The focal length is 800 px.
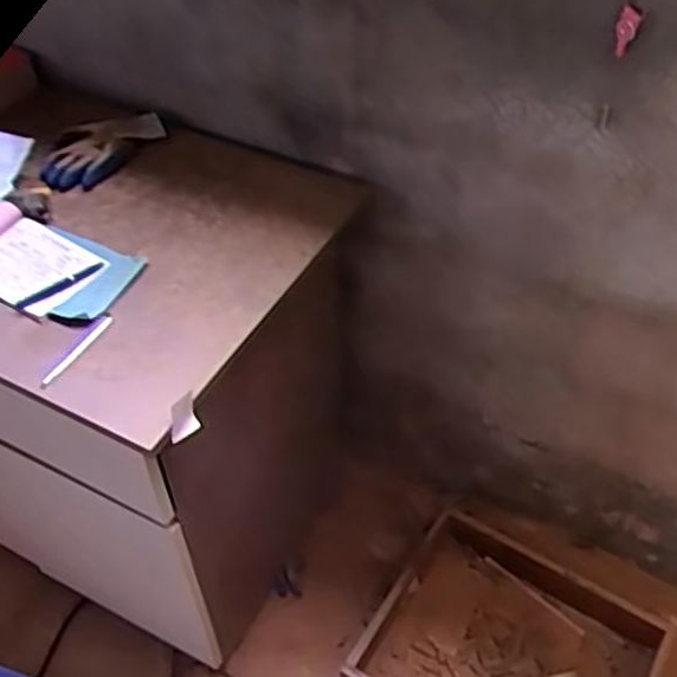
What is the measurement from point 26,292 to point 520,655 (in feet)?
4.034

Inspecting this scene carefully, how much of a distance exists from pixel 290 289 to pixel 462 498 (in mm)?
923

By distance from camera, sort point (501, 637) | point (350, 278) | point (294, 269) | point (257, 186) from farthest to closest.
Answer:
1. point (501, 637)
2. point (350, 278)
3. point (257, 186)
4. point (294, 269)

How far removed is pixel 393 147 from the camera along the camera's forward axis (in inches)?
49.70

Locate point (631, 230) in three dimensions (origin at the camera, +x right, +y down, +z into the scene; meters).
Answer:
(0.432, -0.160, 1.175)

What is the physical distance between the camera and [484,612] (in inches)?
67.48

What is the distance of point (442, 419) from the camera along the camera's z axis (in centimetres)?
175.9

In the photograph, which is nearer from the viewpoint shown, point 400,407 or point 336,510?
point 400,407

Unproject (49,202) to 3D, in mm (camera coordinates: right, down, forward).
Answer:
(-444, -208, 1226)

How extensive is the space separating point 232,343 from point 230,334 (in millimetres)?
13

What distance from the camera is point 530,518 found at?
5.975 feet

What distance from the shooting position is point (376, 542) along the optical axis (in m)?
1.932

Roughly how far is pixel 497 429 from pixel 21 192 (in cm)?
104.5

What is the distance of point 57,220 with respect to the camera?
1206 millimetres

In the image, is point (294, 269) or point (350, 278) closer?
point (294, 269)

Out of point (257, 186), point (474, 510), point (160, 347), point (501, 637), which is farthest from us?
point (474, 510)

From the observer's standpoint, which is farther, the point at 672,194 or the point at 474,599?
the point at 474,599

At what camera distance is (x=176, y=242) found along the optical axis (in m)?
1.203

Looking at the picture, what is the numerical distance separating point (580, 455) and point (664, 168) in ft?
2.385

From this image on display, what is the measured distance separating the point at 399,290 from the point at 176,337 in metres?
0.523

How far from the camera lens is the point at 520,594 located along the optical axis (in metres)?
1.745

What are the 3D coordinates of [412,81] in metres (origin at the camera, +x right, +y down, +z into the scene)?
(0.106, -0.371, 1.148)

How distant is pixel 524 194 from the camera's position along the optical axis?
1.216 m
